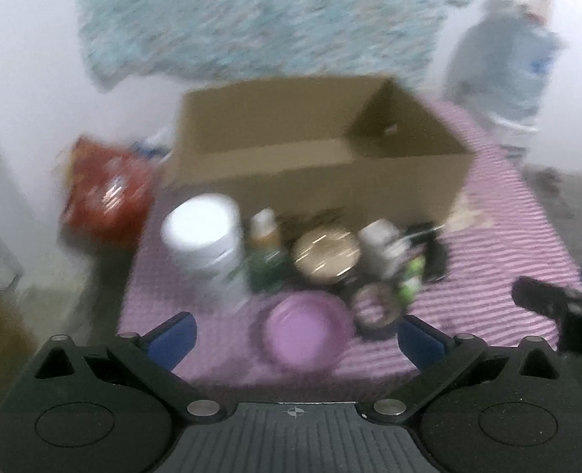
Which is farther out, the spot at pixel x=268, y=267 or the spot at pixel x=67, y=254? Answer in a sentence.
That's the spot at pixel x=67, y=254.
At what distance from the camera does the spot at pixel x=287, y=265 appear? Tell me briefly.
Close to 276 mm.
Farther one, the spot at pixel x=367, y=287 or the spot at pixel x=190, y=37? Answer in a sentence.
It would be the spot at pixel x=190, y=37.
